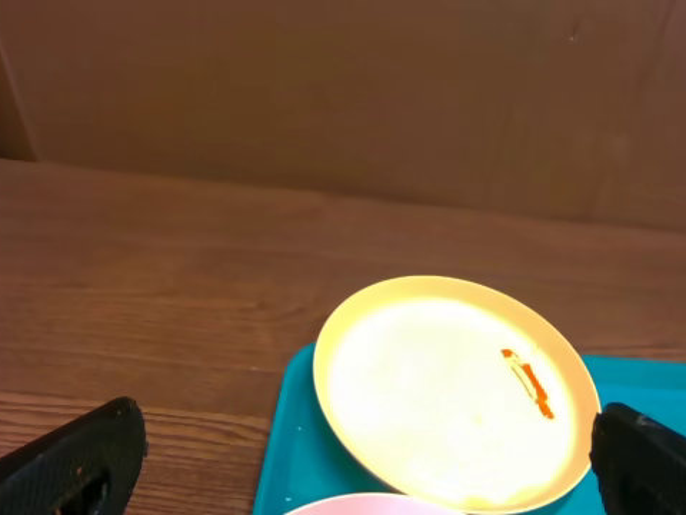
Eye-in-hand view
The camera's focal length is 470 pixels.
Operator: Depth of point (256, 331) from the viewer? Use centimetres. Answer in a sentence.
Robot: Relative to the camera, point (256, 331) sits at a depth of 36.6 centimetres.
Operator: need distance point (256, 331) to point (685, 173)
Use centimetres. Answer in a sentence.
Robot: The distance from point (256, 331) to point (685, 173) is 56.5 centimetres.
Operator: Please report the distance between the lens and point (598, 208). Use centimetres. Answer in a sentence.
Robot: The camera is separated from point (598, 208) by 59.7 centimetres.
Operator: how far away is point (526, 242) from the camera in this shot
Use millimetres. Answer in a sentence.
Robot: The z-distance from the camera to point (526, 242) is 535 millimetres.
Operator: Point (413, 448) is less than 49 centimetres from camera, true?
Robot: yes
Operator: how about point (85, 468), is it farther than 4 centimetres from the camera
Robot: yes
